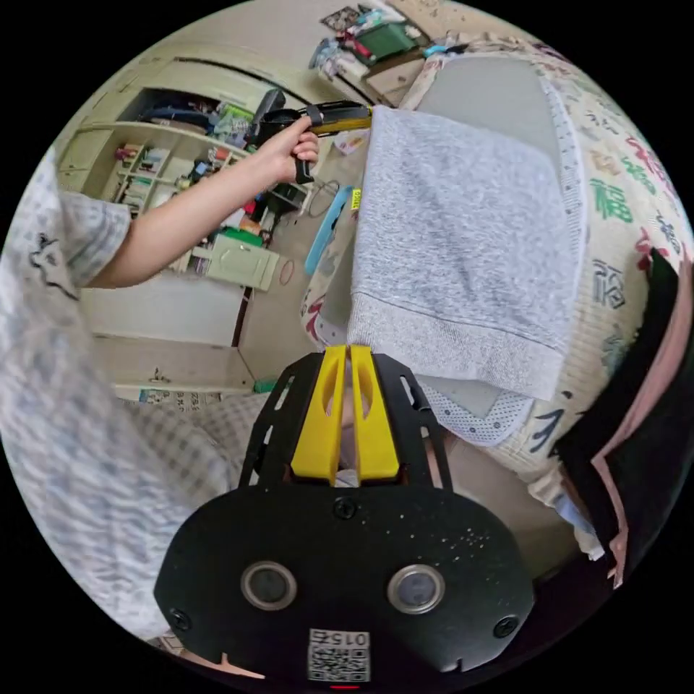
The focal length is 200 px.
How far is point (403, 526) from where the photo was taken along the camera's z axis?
0.130 ft

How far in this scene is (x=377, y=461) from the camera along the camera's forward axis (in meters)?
0.06

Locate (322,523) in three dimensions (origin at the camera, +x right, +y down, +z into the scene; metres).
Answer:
(-0.007, 0.044, 0.041)

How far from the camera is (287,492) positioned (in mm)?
47

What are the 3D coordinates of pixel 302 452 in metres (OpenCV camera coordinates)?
(-0.016, 0.034, 0.064)

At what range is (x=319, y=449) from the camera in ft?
0.21

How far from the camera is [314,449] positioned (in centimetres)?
6.5

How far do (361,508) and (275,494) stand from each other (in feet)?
0.08

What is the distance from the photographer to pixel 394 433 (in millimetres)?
70

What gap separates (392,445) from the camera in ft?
0.22

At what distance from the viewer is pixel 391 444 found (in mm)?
66

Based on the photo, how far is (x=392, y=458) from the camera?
62 millimetres

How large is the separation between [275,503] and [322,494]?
0.044 feet

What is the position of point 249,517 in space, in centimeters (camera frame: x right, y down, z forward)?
(-2.7, 4.4, 4.0)

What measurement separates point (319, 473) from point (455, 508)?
0.140ft
